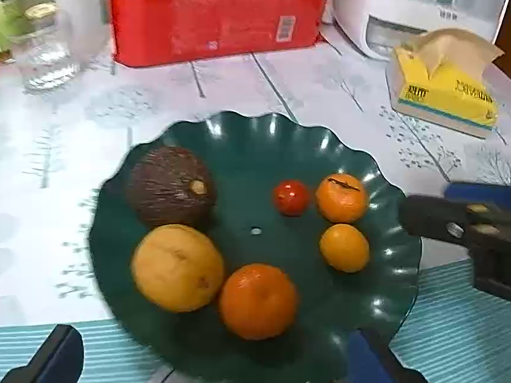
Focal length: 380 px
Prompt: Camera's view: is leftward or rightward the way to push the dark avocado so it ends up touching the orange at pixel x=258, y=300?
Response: rightward

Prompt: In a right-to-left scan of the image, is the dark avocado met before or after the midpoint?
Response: after

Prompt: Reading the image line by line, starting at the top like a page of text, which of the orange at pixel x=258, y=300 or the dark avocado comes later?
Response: the orange

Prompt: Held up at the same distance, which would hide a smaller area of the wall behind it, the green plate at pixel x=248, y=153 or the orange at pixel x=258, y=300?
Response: the orange

